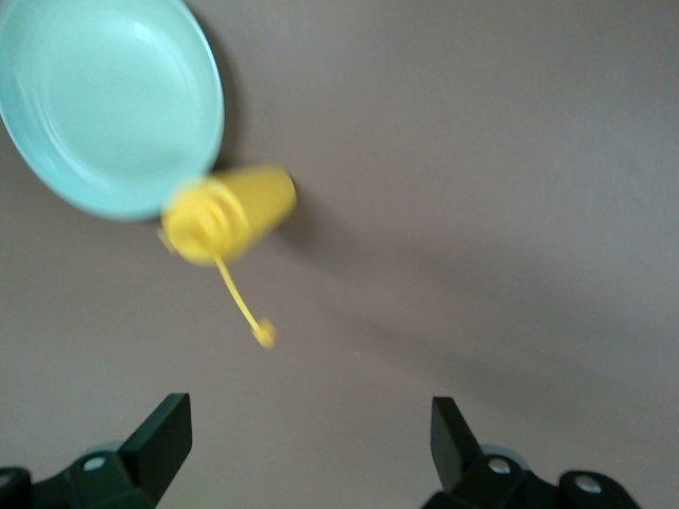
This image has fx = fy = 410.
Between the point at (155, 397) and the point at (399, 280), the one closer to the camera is the point at (399, 280).
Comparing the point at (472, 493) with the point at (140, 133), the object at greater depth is the point at (140, 133).
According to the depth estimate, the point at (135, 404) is 45.8 centimetres from the camera.
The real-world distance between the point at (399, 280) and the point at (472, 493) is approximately 28.6 centimetres.
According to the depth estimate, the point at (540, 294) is 36.7 centimetres from the camera.
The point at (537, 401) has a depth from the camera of 39.9 centimetres.
